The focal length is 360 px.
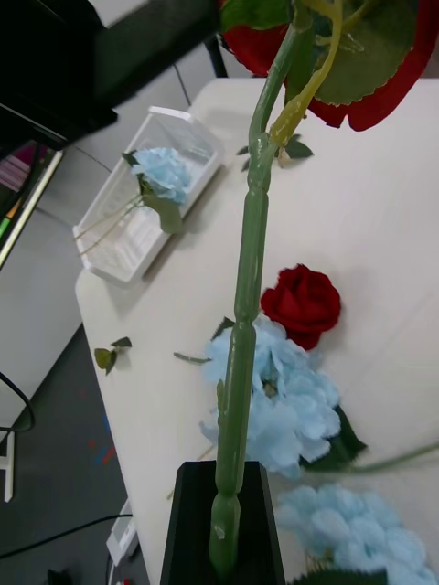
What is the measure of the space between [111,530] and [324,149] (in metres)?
1.785

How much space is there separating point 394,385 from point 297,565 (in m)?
0.196

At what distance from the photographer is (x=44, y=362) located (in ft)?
8.926

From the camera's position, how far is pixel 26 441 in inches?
103.50

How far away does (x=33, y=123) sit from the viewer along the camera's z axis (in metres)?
0.141

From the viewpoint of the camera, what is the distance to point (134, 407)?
626 mm

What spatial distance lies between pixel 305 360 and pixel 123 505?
161.9 cm

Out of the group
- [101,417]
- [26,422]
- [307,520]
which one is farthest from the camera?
[26,422]

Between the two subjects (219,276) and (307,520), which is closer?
(307,520)

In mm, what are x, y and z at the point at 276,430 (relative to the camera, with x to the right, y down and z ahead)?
(57, 127, 333)

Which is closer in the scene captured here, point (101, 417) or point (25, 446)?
point (101, 417)

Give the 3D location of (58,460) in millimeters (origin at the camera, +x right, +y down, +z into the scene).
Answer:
(-962, 1030, 2201)

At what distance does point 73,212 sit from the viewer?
2274mm

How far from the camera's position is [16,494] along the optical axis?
2.410 m

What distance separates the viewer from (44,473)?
88.96 inches

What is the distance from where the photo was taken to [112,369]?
731 mm

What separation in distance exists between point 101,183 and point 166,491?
6.952ft

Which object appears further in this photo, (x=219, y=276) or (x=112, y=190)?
(x=112, y=190)

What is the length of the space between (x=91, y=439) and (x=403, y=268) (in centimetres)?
206.9

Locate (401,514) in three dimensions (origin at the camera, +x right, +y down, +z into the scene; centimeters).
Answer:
(15.8, 18.6, 30.0)

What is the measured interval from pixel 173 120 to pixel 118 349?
1.628 feet

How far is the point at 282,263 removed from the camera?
1.689 feet

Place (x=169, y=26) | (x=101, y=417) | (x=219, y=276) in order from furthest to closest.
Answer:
1. (x=101, y=417)
2. (x=219, y=276)
3. (x=169, y=26)
